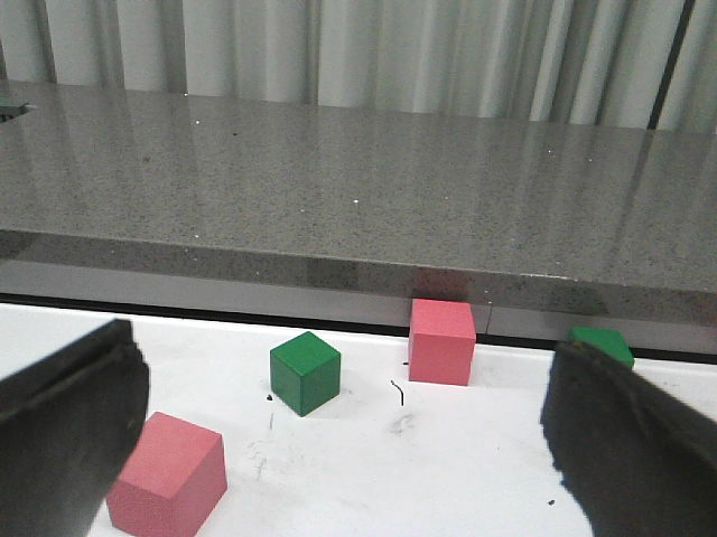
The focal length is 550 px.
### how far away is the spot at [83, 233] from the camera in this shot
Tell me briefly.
It's about 596mm away.

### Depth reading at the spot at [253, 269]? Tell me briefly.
I'd say 593mm.

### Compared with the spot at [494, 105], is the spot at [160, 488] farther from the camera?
nope

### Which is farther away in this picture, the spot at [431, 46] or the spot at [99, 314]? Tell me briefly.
The spot at [431, 46] lies farther out.

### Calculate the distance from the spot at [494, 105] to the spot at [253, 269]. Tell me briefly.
736mm or so.

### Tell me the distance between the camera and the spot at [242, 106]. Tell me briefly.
It's roughly 1104mm from the lens.

